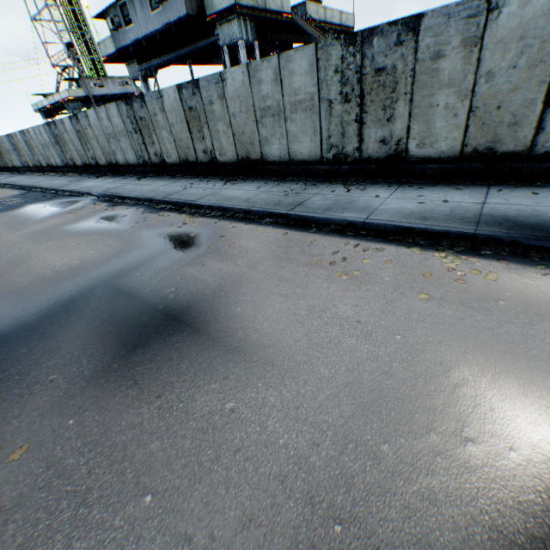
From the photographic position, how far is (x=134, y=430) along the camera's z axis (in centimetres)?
265

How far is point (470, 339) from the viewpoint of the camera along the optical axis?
299cm

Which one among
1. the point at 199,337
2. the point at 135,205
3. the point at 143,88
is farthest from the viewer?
the point at 143,88

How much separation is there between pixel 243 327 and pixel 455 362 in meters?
2.42

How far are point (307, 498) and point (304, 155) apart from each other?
886 centimetres

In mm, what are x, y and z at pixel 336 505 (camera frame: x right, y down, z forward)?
(435, 1633, 1946)

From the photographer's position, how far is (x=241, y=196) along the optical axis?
336 inches

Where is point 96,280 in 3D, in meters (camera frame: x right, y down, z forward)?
(-3.55, 0.11, 5.48)

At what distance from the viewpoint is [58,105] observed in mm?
34438

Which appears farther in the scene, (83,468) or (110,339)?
(110,339)

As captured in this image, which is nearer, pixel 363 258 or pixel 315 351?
pixel 315 351

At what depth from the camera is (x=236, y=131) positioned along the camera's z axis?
10023 mm

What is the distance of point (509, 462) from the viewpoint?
2014mm

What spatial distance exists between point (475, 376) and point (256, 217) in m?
5.75

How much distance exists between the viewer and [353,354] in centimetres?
304

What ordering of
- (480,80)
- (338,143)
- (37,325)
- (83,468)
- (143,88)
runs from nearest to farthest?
(83,468)
(37,325)
(480,80)
(338,143)
(143,88)

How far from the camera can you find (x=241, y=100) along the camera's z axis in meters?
9.28

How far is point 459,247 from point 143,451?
5.18 m

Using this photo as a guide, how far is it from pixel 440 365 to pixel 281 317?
6.18ft

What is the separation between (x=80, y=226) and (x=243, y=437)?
9.42 m

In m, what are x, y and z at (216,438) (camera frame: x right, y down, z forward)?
(-0.52, 1.47, 2.47)

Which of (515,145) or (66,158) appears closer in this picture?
(515,145)

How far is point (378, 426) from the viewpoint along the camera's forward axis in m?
2.36
